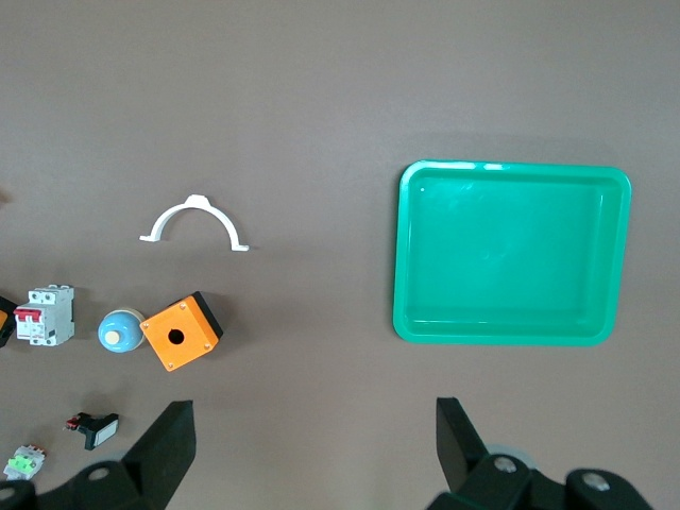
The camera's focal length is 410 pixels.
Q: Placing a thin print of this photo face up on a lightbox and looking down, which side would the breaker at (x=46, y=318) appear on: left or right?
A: left
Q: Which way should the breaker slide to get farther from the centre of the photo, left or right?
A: left
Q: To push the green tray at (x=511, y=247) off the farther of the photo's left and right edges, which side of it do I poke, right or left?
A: right
